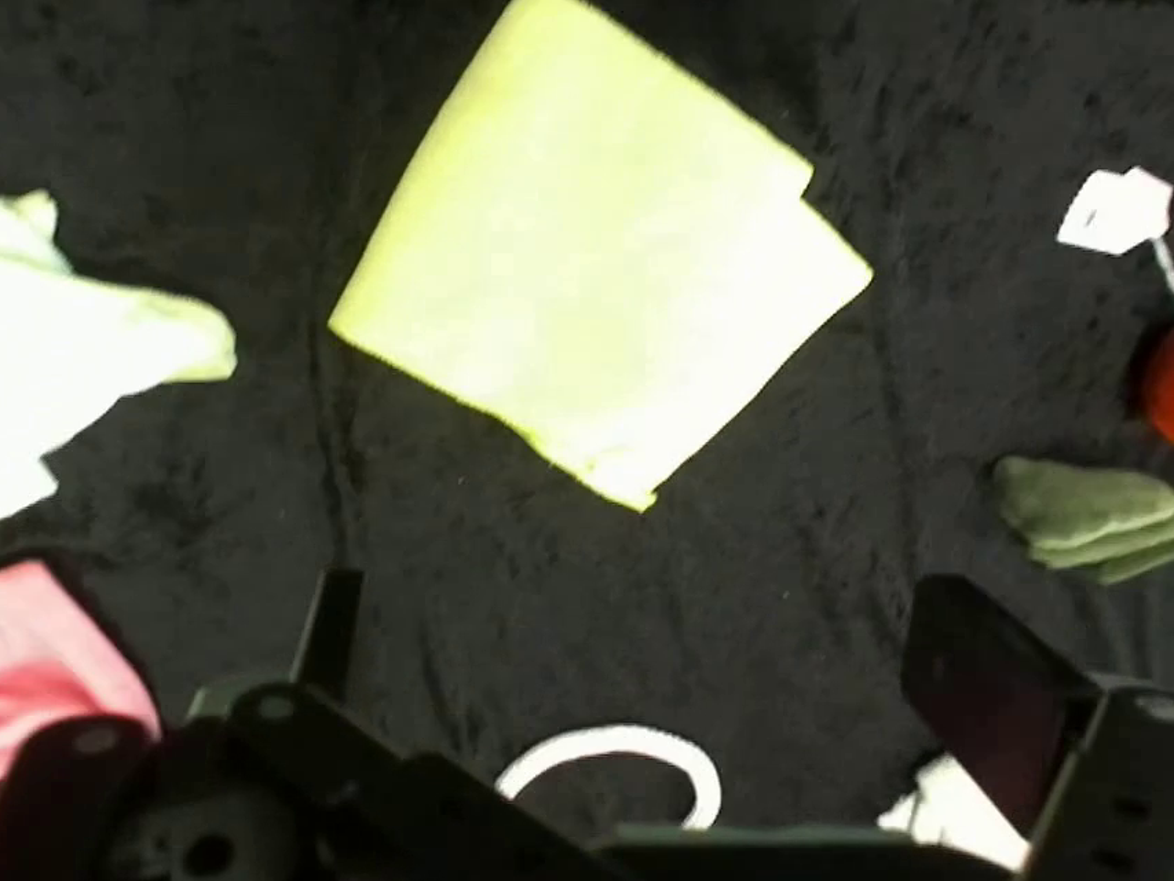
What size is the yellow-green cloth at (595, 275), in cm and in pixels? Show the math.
Physical size ≈ 16.1 cm
Endpoints: (498, 416), (721, 97)
Apparent size = sqrt((721 - 498)^2 + (416 - 97)^2) = 389 px
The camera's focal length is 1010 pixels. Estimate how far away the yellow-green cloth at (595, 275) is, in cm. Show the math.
Distance = focal length * physical size / apparent size = 1010 * 16.1 / 389 = 41.8 cm
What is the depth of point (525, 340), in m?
0.439
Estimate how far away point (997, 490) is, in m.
0.547
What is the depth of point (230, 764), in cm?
11.0
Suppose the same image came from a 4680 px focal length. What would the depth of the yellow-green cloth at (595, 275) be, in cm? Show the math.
Distance = focal length * physical size / apparent size = 4680 * 16.1 / 389 = 193.7 cm
